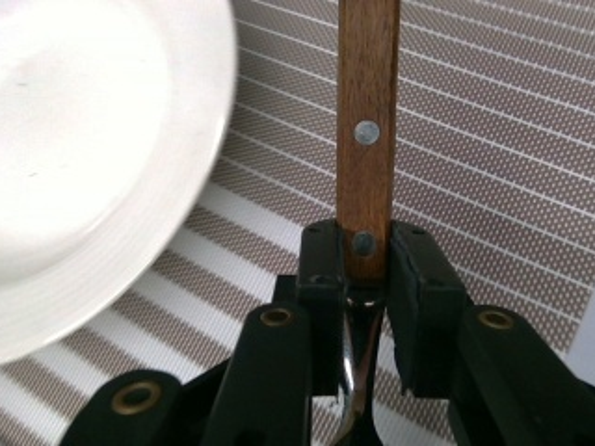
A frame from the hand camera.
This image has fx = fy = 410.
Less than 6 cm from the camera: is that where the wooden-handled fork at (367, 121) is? No
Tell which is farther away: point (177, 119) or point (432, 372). point (177, 119)
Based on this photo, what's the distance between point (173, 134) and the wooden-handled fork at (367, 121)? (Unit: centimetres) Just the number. 10.0
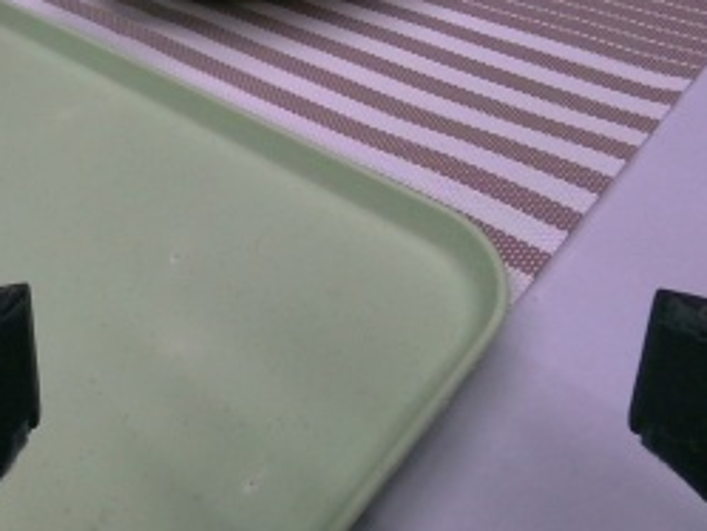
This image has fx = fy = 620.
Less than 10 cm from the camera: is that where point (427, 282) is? No
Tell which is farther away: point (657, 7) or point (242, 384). point (657, 7)
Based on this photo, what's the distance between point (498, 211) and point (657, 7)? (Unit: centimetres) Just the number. 17.5
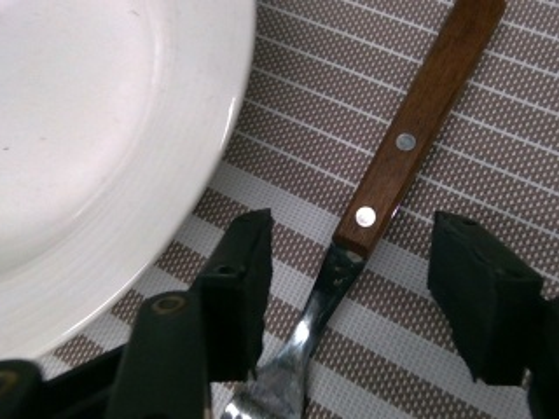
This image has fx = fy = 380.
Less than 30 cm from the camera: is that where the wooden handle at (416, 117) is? Yes
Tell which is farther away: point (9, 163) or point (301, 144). point (9, 163)
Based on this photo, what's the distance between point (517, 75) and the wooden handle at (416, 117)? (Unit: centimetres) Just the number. 4.2
